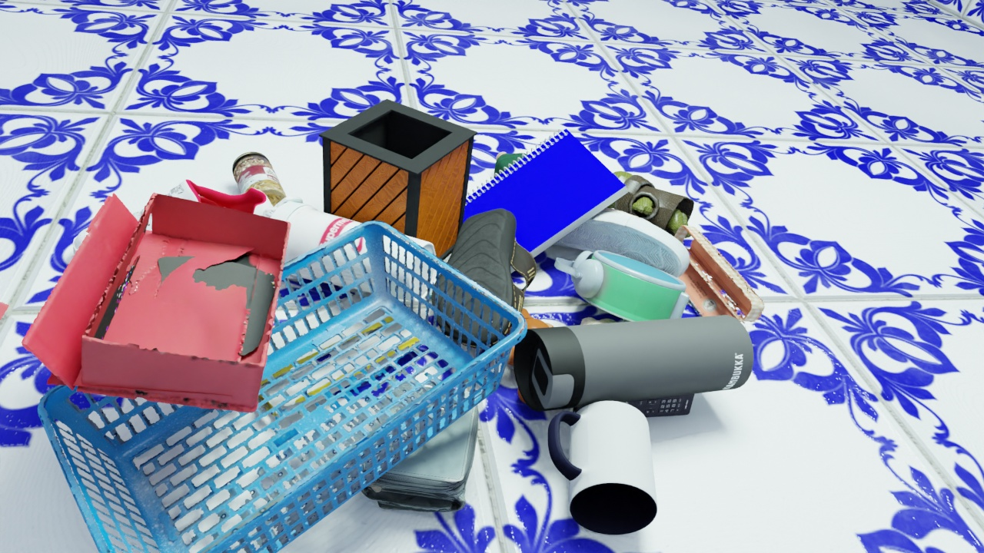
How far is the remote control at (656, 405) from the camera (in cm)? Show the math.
Edges: (626, 402), (694, 394)
Real size across the line of sight ≈ 7.5 cm
Apparent size = √((694 − 626)² + (402 − 394)²) = 68 px
Focal length ≈ 710 px
Distance from the camera = focal length × real size ÷ apparent size = 710 × 7.5 ÷ 68 = 78.3 cm
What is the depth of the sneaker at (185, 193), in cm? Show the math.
Edges: (65, 249), (268, 199)
Real size across the line of sight ≈ 25.8 cm
Apparent size = √((268 − 65)² + (249 − 199)²) = 209 px
Distance from the camera = focal length × real size ÷ apparent size = 710 × 25.8 ÷ 209 = 87.6 cm
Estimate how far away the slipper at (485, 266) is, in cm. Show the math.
Edges: (511, 212), (454, 339)
Real size across the line of sight ≈ 17.2 cm
Apparent size = √((511 − 454)² + (339 − 212)²) = 139 px
Distance from the camera = focal length × real size ÷ apparent size = 710 × 17.2 ÷ 139 = 87.9 cm
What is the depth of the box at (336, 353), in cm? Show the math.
Edges: (258, 410), (401, 325)
Real size across the line of sight ≈ 18.6 cm
Apparent size = √((401 − 258)² + (410 − 325)²) = 166 px
Distance from the camera = focal length × real size ÷ apparent size = 710 × 18.6 ÷ 166 = 79.6 cm
